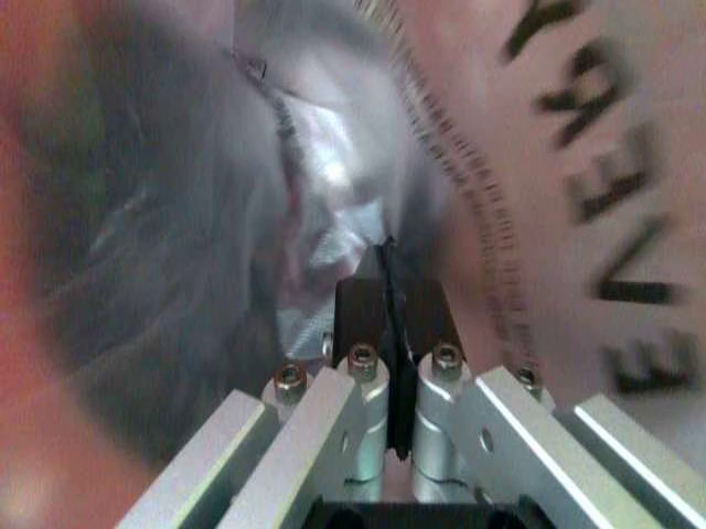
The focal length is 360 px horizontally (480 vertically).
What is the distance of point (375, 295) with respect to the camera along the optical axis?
0.391 ft

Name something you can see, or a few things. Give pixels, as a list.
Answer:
- garbage bag [330, 187]

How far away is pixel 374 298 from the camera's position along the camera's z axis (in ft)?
0.39
